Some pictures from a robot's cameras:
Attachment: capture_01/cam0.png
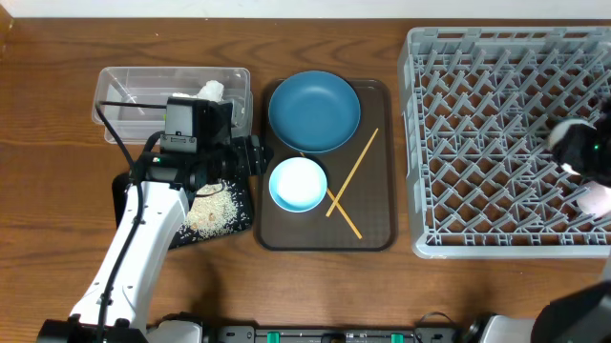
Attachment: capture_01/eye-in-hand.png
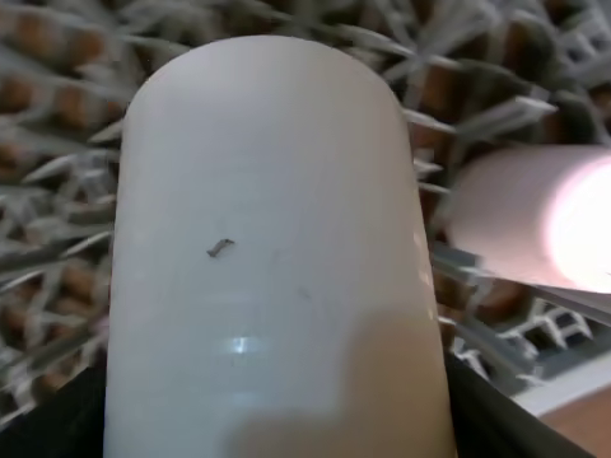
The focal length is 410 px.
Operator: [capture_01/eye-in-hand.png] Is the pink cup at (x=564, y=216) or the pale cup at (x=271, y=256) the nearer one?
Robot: the pale cup
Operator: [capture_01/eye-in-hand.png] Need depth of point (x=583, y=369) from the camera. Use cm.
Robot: about 25.3 centimeters
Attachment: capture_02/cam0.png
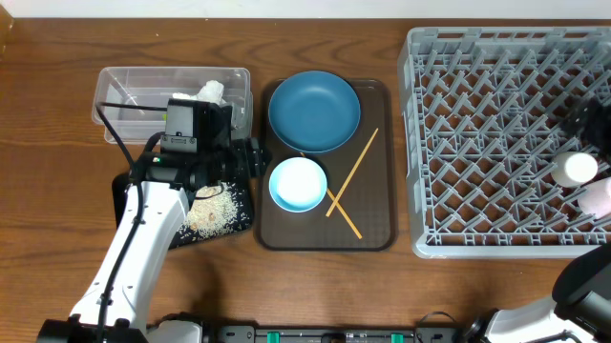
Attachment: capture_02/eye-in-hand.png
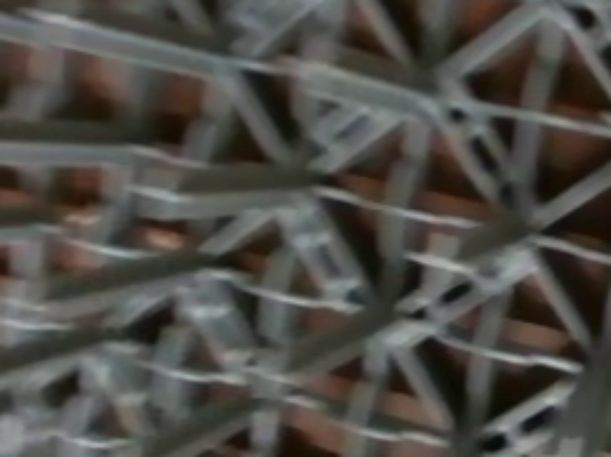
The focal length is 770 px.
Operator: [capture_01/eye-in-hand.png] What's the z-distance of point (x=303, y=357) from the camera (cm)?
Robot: about 6.3 centimeters
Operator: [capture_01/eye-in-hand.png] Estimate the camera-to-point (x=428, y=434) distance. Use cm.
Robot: about 7.1 centimeters
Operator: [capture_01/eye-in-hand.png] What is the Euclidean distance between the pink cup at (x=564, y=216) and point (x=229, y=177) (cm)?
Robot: about 15.3 centimeters
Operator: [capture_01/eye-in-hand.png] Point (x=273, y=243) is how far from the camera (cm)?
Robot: about 6.7 centimeters
